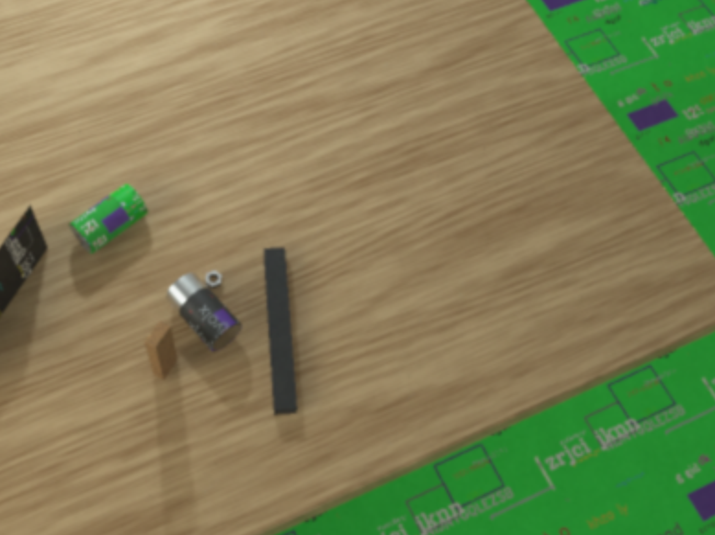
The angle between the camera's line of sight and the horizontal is 63°.
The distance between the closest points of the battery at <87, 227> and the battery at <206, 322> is 75 mm.
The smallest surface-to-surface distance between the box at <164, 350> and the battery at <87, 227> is 111 mm.
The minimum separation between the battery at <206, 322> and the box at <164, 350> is 23 mm.
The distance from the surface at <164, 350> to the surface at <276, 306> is 109 mm.
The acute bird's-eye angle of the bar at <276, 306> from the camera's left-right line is 84°.
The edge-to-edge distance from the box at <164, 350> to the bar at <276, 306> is 76 mm.
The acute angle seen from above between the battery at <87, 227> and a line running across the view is 44°.
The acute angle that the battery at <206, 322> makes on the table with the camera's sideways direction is 47°.
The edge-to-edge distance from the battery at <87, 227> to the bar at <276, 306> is 108 mm.
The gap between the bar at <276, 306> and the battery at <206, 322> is 22 mm.
